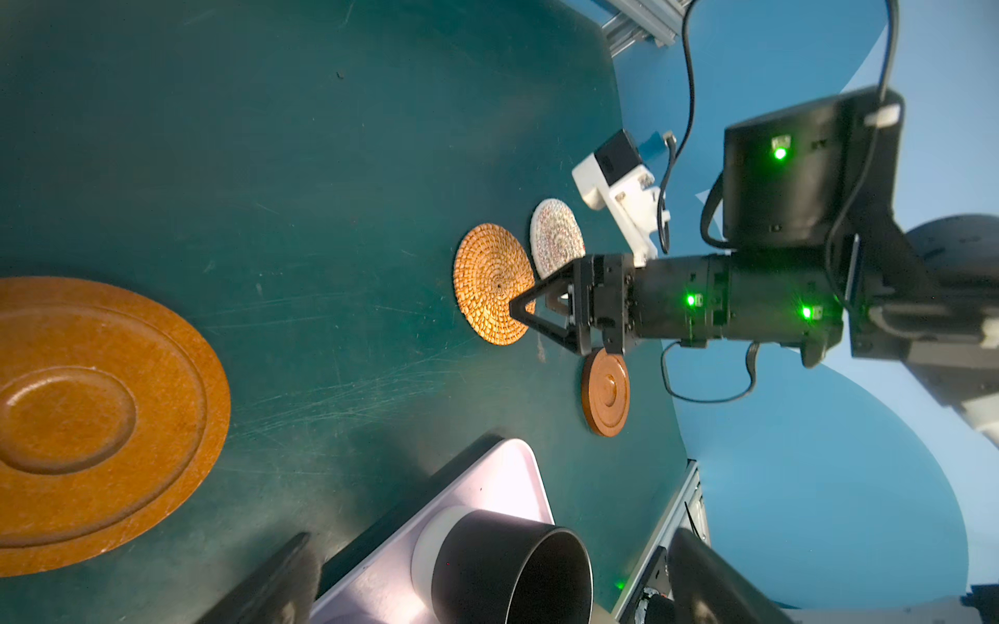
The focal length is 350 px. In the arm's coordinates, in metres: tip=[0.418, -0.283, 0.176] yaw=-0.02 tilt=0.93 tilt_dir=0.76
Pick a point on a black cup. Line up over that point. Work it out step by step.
Black cup: pixel (511, 566)
Spot straight below the gripper: (303, 464)
Error right in the picture ≈ 0.081 m
Error up in the picture ≈ -0.049 m
Picture right, in the arm's axes = (cos(yaw), sin(yaw)) = (cos(-0.02), sin(-0.02)) = (1.000, -0.020)
Picture up, in the arm's axes = (-sin(yaw), cos(yaw)) = (0.020, 1.000)
Move = error right × picture right + error up × picture up = 0.081 × (1.000, -0.020) + (-0.049) × (0.020, 1.000) = (0.080, -0.051) m
New position = tip + move = (0.418, -0.283) + (0.080, -0.051) = (0.498, -0.334) m
Length of the move = √(0.080² + (-0.051)²) = 0.095 m
Lined up before moving (within 0.02 m)? 0.095 ≥ 0.02, so no
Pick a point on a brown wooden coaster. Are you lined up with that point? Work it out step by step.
Brown wooden coaster: pixel (605, 371)
Spot straight below the gripper: (303, 464)
Error right in the picture ≈ 0.348 m
Error up in the picture ≈ 0.063 m
Picture right, in the arm's axes = (cos(yaw), sin(yaw)) = (cos(-0.02), sin(-0.02)) = (1.000, -0.020)
Picture up, in the arm's axes = (-sin(yaw), cos(yaw)) = (0.020, 1.000)
Move = error right × picture right + error up × picture up = 0.348 × (1.000, -0.020) + 0.063 × (0.020, 1.000) = (0.349, 0.056) m
New position = tip + move = (0.418, -0.283) + (0.349, 0.056) = (0.767, -0.227) m
Length of the move = √(0.349² + 0.056²) = 0.353 m
Lined up (within 0.02 m)? 0.353 ≥ 0.02, so no
